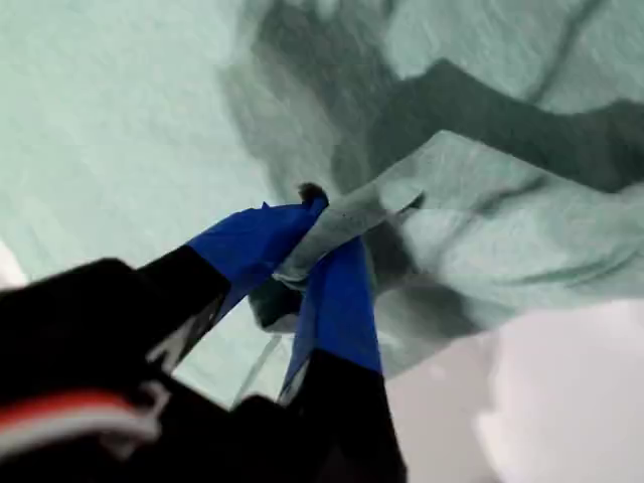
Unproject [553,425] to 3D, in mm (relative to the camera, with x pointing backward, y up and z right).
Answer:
(-207, -76, 98)

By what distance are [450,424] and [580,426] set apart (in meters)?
0.052

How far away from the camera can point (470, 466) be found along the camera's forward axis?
235mm

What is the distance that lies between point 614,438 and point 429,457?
81 millimetres

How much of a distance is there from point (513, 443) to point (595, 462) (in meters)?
0.033

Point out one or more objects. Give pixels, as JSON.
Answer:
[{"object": "tshirt", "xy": [121, 122]}]

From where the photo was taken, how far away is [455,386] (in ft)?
0.698

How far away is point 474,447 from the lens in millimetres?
228

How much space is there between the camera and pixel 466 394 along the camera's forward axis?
21.3 cm

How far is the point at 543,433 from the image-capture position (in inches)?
8.29

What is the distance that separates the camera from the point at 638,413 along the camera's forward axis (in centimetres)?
19.0

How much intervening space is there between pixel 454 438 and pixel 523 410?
3.7 cm

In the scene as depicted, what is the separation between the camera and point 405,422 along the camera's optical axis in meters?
0.234

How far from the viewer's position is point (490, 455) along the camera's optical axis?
227mm

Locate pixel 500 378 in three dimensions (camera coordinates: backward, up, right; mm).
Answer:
(-204, -56, 75)
